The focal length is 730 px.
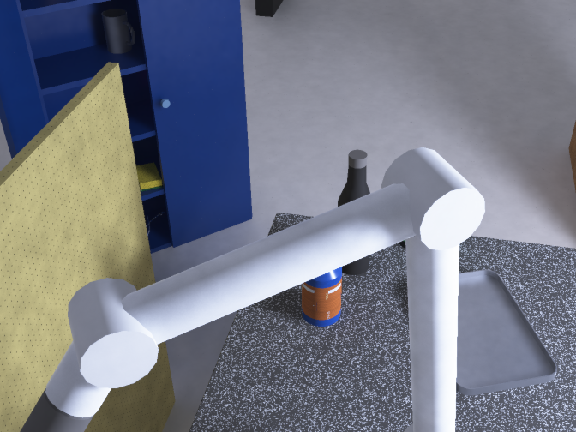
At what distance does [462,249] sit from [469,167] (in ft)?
4.90

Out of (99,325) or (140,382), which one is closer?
(99,325)

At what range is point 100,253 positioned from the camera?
1353 millimetres

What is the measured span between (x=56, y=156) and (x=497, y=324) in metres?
0.76

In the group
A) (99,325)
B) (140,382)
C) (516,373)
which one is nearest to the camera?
(99,325)

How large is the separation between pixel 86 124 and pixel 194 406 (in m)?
0.92

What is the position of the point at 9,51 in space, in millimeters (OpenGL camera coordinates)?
(-635, 374, -1672)

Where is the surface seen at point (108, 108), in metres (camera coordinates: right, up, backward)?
(-0.322, 0.193, -1.313)

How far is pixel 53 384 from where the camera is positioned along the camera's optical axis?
602 mm

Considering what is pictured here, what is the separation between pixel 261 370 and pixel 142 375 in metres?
0.53

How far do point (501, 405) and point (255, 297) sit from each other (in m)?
0.60

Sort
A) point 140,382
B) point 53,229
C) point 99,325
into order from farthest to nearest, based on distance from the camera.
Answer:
1. point 140,382
2. point 53,229
3. point 99,325

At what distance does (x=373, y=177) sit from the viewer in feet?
8.92

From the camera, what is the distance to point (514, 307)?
3.956 feet

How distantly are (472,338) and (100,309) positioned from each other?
73.0 centimetres

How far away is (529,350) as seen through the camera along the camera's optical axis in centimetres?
113.0

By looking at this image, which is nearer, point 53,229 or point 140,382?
point 53,229

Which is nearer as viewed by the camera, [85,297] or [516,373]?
[85,297]

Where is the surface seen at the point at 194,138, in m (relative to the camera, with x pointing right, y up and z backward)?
(-0.285, 0.235, -2.217)

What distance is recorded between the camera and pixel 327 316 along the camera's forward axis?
3.843 feet

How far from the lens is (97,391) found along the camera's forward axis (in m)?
0.60

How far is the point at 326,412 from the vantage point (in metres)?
1.05

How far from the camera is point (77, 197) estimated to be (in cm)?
123.9
